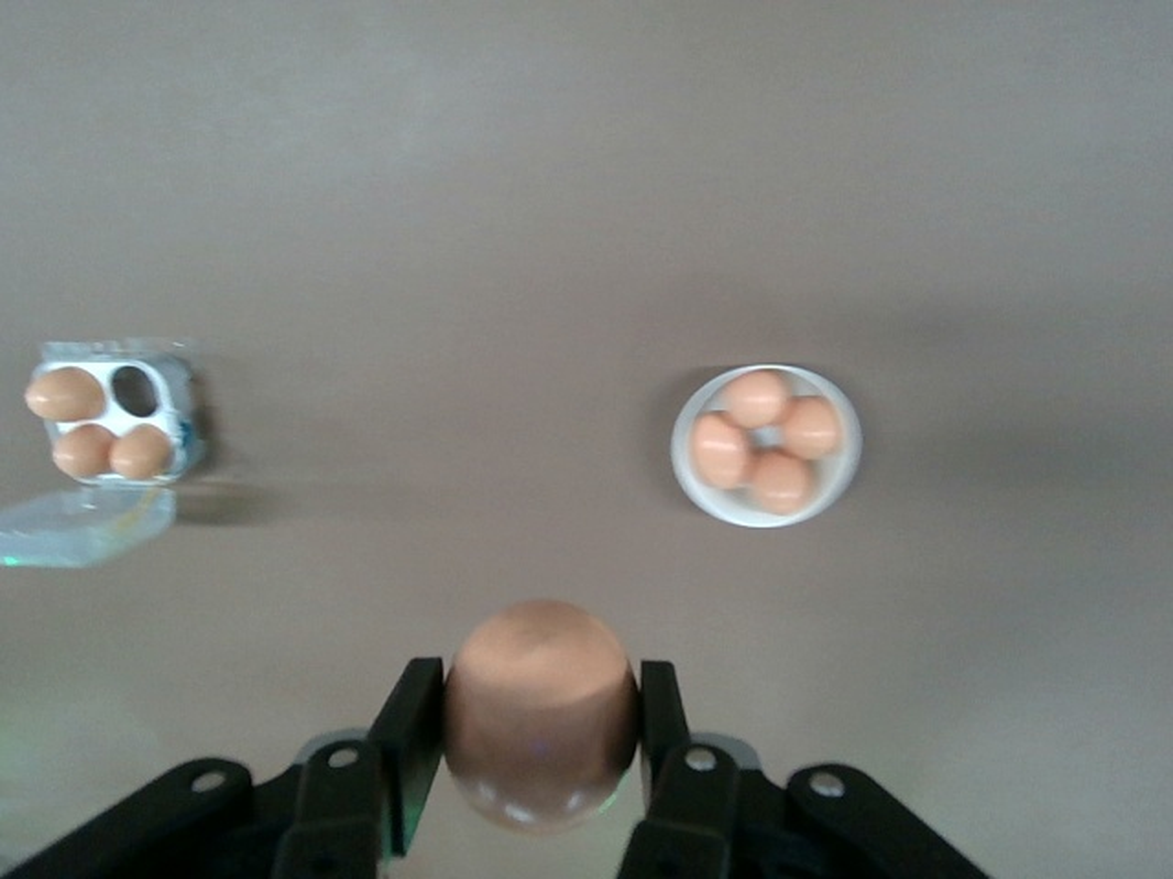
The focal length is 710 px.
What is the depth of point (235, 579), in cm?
62.1
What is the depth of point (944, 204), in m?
0.460
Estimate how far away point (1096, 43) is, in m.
0.420
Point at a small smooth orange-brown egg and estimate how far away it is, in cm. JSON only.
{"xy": [541, 715], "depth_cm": 14.5}
